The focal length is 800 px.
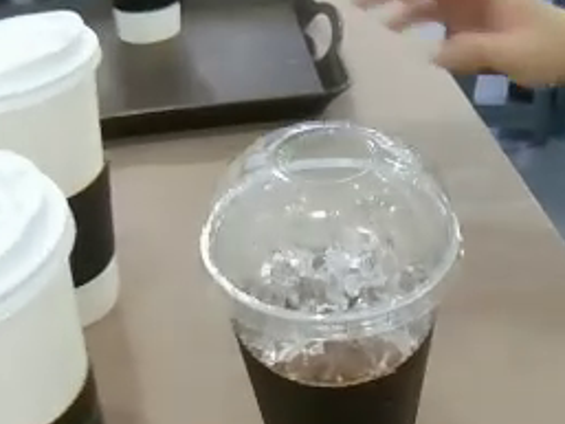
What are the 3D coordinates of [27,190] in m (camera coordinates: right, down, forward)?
(-0.089, -0.008, 0.268)

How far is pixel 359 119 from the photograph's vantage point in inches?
25.17

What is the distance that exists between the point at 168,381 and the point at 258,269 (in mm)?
187

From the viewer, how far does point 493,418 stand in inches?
15.21

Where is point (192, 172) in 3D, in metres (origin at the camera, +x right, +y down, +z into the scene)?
(-0.067, -0.029, 0.589)

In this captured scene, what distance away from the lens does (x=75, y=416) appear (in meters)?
0.30

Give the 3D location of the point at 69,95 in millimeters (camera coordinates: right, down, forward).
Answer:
(-104, -56, 376)

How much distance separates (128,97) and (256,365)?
0.44 metres

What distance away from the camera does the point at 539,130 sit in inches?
90.94

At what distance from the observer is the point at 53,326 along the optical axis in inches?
10.77

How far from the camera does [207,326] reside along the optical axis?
1.491 ft

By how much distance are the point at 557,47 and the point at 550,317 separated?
174 millimetres

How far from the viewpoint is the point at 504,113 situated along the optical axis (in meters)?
2.32

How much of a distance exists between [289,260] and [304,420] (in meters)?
0.07

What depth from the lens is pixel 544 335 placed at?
1.417 feet

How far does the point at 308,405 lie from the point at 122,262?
0.825 feet

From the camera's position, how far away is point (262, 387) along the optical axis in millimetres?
297

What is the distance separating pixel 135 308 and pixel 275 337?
0.735 feet
